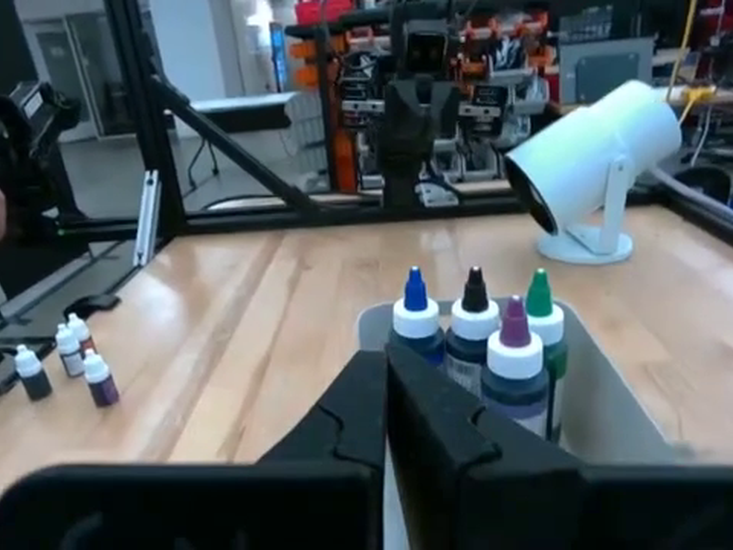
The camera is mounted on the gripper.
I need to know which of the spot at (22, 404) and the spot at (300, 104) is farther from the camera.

The spot at (300, 104)

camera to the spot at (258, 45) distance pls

441 centimeters

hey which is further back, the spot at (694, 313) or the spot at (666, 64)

The spot at (666, 64)

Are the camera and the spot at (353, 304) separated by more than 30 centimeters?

Yes

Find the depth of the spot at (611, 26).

353 centimeters

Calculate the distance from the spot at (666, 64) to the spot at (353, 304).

280 centimeters

